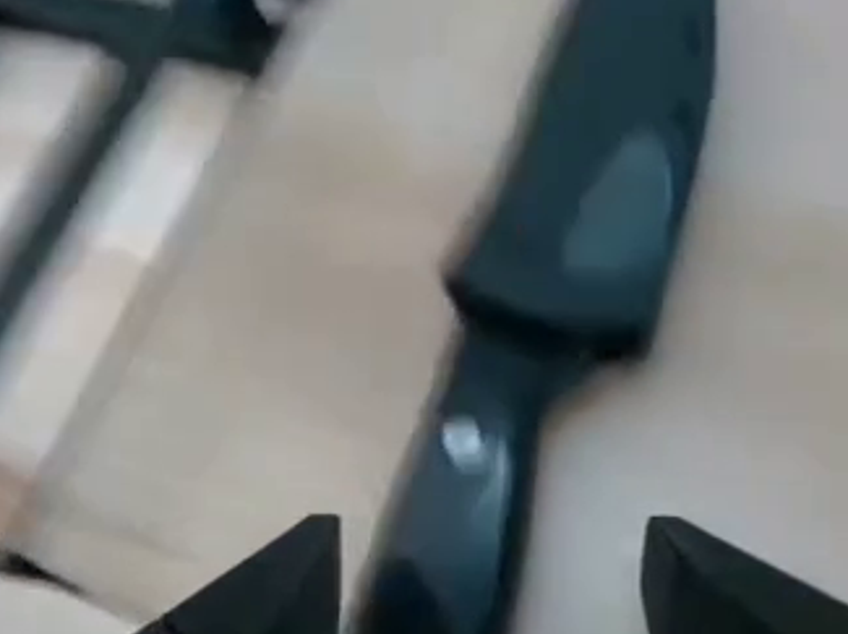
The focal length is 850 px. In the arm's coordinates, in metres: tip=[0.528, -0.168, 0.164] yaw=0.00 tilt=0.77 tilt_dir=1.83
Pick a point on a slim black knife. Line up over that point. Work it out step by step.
Slim black knife: pixel (596, 170)
Going straight down, the gripper lands at: (505, 565)
Error right in the image: about 0.017 m
Error up in the image: about 0.060 m
Image right, in the arm's axes = (cos(yaw), sin(yaw)) = (cos(0.00), sin(0.00)) = (1.000, 0.000)
Image up, in the arm's axes = (-sin(yaw), cos(yaw)) = (0.000, 1.000)
Move = error right * image right + error up * image up = 0.017 * (1.000, 0.000) + 0.060 * (0.000, 1.000) = (0.017, 0.060) m
Goal = tip + move = (0.528, -0.168) + (0.017, 0.060) = (0.545, -0.108) m
Distance to move = sqrt(0.017^2 + 0.060^2) = 0.062 m
Lined up already (within 0.02 m)? 0.062 >= 0.02, so no
